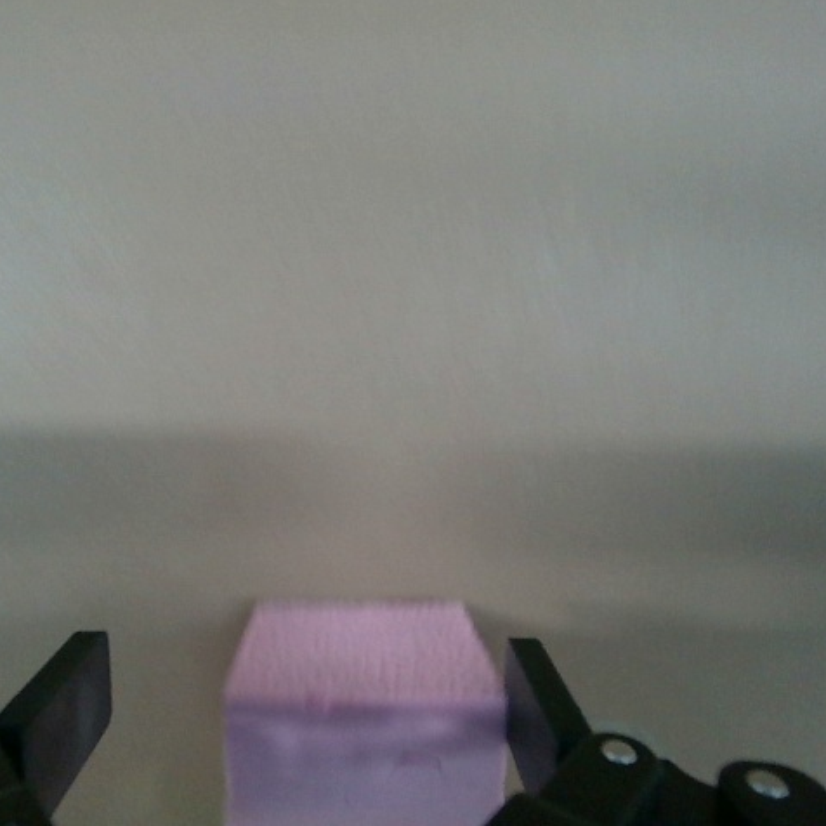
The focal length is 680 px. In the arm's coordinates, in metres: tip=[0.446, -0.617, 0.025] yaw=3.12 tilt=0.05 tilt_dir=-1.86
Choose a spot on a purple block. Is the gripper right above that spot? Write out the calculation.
Purple block: pixel (367, 705)
Spot straight below the gripper: (308, 671)
Error right in the image ≈ 0.013 m
Error up in the image ≈ -0.001 m
Image right, in the arm's axes = (cos(yaw), sin(yaw)) = (cos(3.12), sin(3.12)) = (-1.000, 0.022)
Image up, in the arm's axes = (-sin(yaw), cos(yaw)) = (-0.022, -1.000)
Move = error right × image right + error up × image up = 0.013 × (-1.000, 0.022) + (-0.001) × (-0.022, -1.000) = (-0.013, 0.001) m
Target = tip + move = (0.446, -0.617) + (-0.013, 0.001) = (0.433, -0.616) m
Distance to move = √((-0.013)² + 0.001²) = 0.013 m
Lined up (within 0.02 m)? 0.013 < 0.02, so yes
